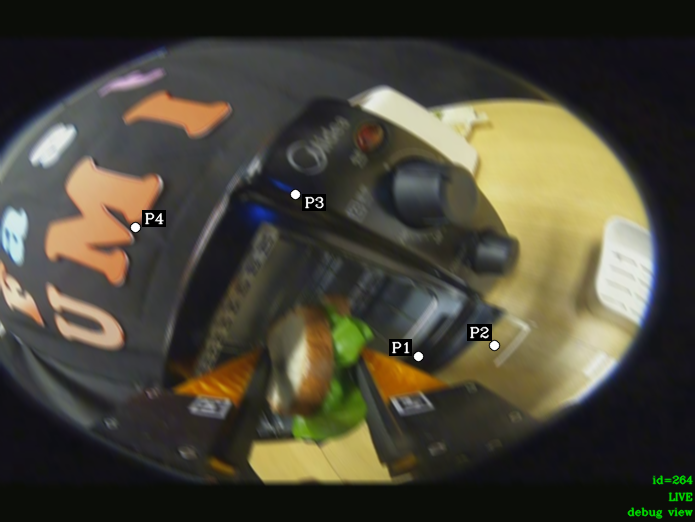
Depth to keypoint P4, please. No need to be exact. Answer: 43 cm
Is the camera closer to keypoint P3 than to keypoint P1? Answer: Yes
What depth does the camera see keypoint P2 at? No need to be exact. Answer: 15 cm
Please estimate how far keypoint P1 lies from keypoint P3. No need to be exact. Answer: 18 cm
